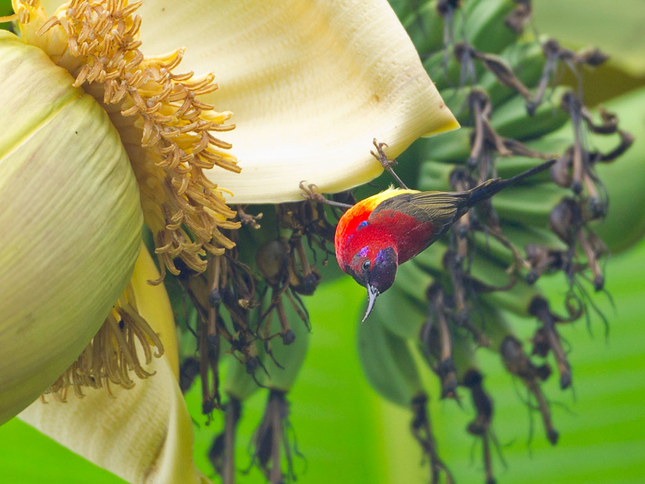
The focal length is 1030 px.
i need the depth for the red-breasted sunbird at <404, 227>
(Unit: centimeters) No need to be exact. about 47 cm
i need the depth for the point at <342, 105>
(Unit: centimeters) No need to be exact. about 60 cm
i need the depth for the point at <242, 240>
(Unit: centimeters) No need to be exact. about 65 cm
i need the depth for the point at <104, 63>
(Unit: centimeters) No need to be exact. about 57 cm
i need the depth for the point at <363, 21>
(Unit: centimeters) No need to be exact. about 58 cm
How far is the red-breasted sunbird at <404, 227> away from the point at <104, 63> (centimeters)? No need to be exact. about 20 cm
